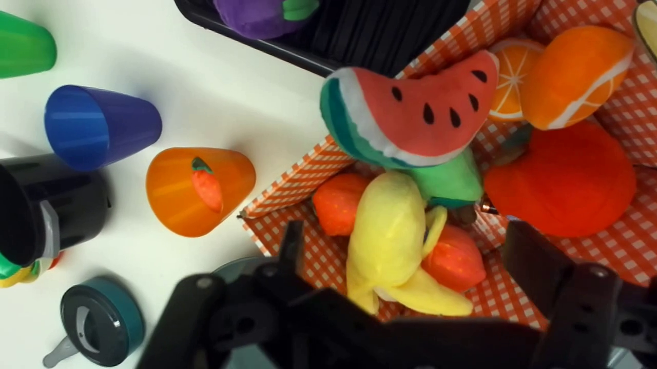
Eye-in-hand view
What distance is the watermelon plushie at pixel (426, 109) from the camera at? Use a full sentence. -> Measured from the camera, the watermelon plushie at pixel (426, 109) is 18.8 centimeters away.
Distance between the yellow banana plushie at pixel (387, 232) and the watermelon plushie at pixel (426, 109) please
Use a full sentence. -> From the yellow banana plushie at pixel (387, 232) to the watermelon plushie at pixel (426, 109) it is 9.6 centimeters.
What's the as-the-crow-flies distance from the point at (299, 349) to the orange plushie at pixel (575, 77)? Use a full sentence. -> The distance of the point at (299, 349) from the orange plushie at pixel (575, 77) is about 20.0 centimeters.
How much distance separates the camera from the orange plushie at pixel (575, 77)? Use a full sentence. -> The orange plushie at pixel (575, 77) has a depth from the camera of 20.1 centimeters.
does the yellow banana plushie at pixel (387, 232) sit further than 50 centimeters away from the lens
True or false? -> false
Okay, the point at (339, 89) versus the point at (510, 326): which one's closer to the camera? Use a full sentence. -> Between the point at (510, 326) and the point at (339, 89), the nearer to the camera turns out to be the point at (510, 326).
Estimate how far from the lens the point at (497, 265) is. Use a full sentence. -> Relative to the camera, the point at (497, 265) sits at a depth of 30.1 centimeters.
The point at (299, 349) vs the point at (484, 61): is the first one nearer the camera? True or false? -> true
